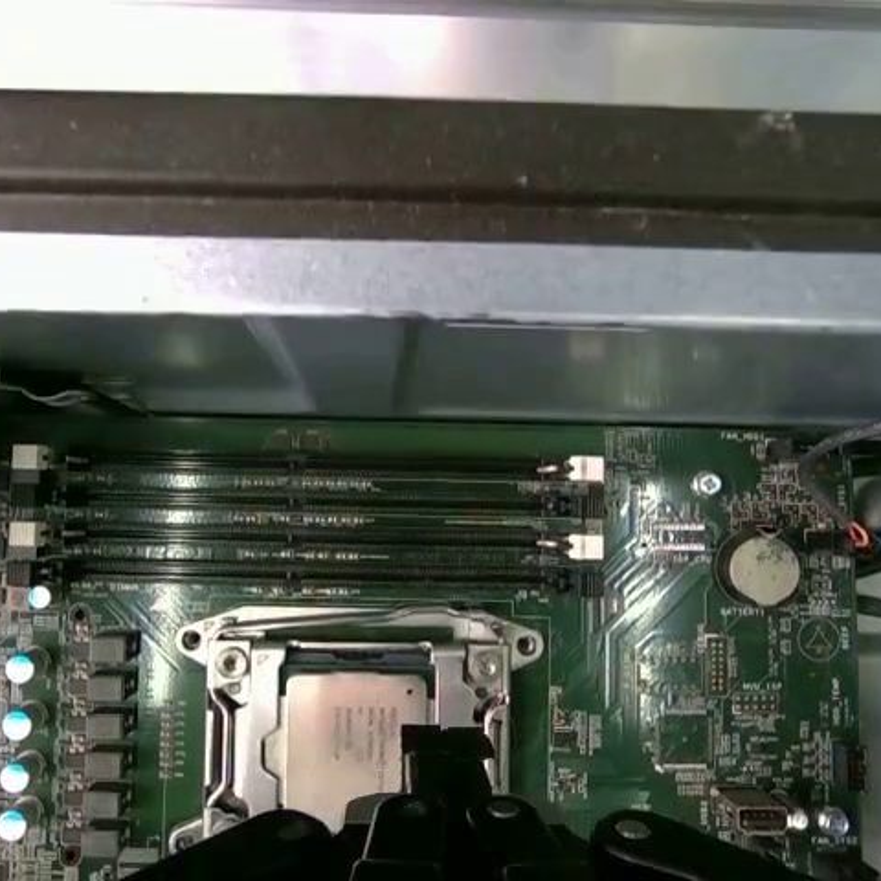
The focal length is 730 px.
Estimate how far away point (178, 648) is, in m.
0.203
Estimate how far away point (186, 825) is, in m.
0.199
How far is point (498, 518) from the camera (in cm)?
20.5
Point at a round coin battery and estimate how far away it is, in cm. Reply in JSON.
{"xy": [758, 566], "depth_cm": 20.2}
